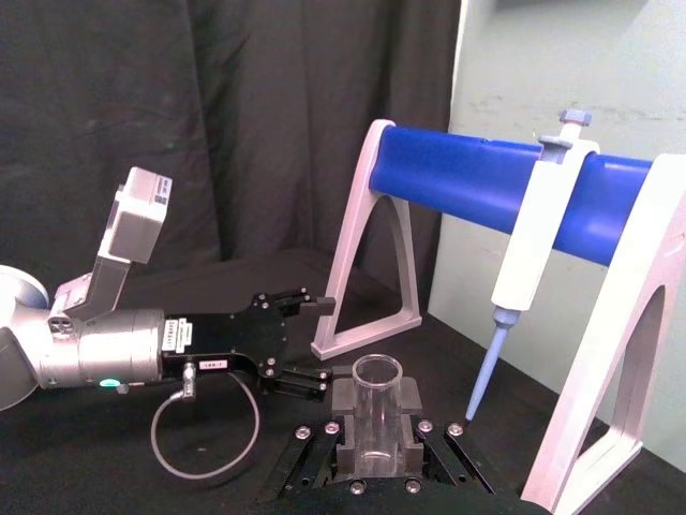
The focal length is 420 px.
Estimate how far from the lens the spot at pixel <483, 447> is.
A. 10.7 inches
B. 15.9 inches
B
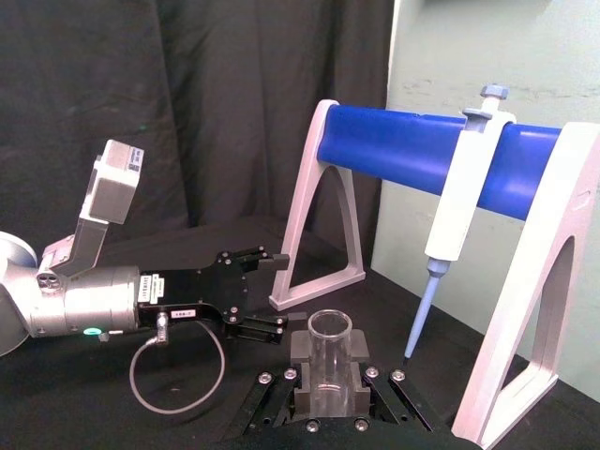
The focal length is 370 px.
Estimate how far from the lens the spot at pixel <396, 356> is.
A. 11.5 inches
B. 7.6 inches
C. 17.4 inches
C
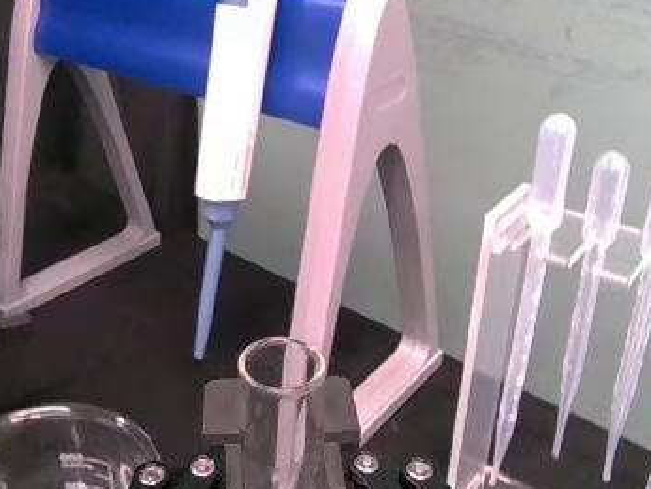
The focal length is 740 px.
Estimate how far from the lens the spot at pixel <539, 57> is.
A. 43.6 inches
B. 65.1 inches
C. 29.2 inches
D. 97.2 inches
C
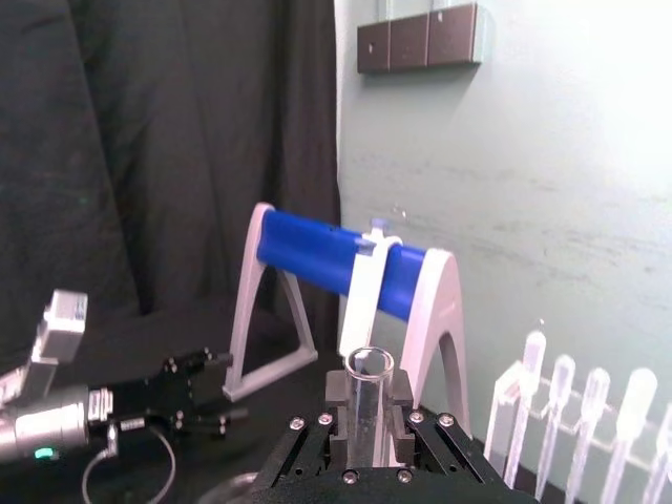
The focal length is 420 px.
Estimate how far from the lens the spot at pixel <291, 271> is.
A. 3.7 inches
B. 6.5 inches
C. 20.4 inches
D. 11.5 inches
C
